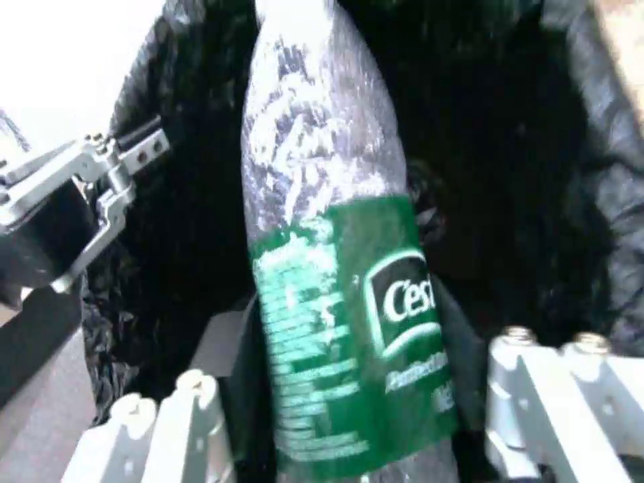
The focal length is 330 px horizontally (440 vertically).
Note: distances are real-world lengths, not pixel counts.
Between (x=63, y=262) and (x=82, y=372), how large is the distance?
46.3 cm

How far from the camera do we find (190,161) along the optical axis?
8.86 inches

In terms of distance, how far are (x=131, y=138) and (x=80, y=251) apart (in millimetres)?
56

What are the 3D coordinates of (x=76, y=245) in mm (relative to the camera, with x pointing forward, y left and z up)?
(179, 135, -4)

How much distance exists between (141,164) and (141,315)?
0.092m

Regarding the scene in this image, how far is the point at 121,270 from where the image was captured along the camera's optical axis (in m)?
0.225

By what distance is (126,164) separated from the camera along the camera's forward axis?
19.1 cm

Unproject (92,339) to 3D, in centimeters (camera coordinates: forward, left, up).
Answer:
(22.2, 15.7, -5.3)

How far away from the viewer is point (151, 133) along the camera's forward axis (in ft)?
0.652

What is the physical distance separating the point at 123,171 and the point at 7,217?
0.054m

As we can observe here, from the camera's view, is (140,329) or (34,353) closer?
(140,329)

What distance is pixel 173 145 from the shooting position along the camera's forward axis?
0.700ft

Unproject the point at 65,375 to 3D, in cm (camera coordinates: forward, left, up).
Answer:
(51.6, 40.9, -16.6)

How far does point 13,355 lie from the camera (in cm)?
49.0

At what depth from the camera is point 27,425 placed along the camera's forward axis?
507mm

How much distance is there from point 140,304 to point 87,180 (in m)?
0.086

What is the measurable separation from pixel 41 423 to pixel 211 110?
22.03 inches

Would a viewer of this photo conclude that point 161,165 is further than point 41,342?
No

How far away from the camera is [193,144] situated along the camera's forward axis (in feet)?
0.722

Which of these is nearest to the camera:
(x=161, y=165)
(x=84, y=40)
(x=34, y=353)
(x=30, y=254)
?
(x=30, y=254)

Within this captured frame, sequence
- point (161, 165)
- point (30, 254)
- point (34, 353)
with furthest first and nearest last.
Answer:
point (34, 353)
point (161, 165)
point (30, 254)

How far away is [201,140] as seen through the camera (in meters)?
0.221

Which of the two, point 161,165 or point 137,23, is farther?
point 137,23
